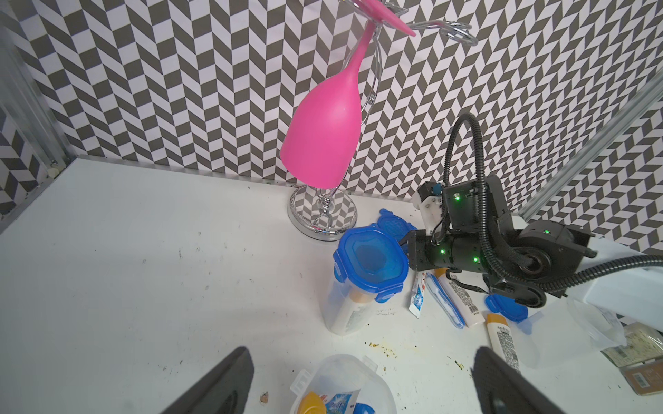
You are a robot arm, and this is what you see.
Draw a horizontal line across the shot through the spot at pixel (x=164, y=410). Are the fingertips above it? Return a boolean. True
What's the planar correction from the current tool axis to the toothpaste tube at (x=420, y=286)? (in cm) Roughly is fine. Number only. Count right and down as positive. (+13, +22)
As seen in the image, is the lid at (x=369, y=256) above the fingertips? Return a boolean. True
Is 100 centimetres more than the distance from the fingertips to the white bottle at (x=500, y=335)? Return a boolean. True
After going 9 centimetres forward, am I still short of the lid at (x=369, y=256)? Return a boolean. True
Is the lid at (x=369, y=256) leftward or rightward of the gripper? right
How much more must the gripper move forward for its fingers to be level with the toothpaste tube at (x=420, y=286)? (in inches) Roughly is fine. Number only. 11
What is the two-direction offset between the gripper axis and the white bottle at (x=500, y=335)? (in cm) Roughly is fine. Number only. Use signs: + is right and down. (+26, +26)
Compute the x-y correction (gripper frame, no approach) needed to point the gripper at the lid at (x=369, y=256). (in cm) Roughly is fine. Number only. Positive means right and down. (+2, +7)
